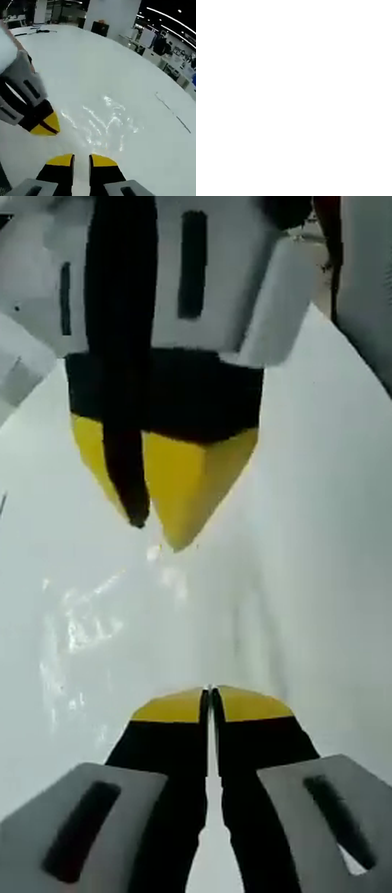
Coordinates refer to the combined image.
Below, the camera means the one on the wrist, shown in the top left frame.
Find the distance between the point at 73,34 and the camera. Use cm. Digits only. 93.4
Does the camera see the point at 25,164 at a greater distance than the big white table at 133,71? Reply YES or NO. NO
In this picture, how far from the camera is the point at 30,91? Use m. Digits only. 0.104
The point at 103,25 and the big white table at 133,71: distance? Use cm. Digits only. 190.8
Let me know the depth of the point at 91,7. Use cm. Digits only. 191.8
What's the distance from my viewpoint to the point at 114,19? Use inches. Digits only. 81.9
